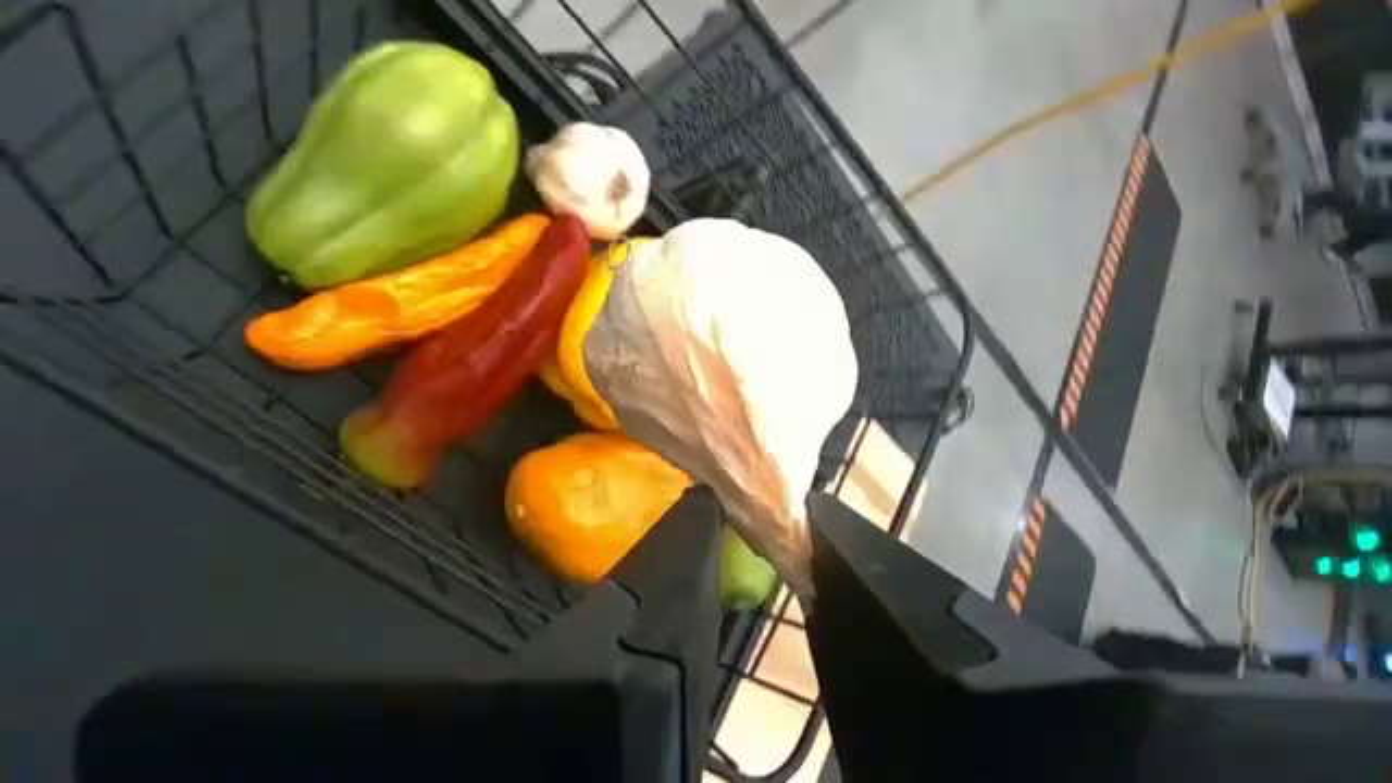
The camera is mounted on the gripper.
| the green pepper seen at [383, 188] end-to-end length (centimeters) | 10.0 |
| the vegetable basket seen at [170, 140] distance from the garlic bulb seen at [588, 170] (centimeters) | 14.6 |
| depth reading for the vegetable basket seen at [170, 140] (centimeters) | 24.6 |
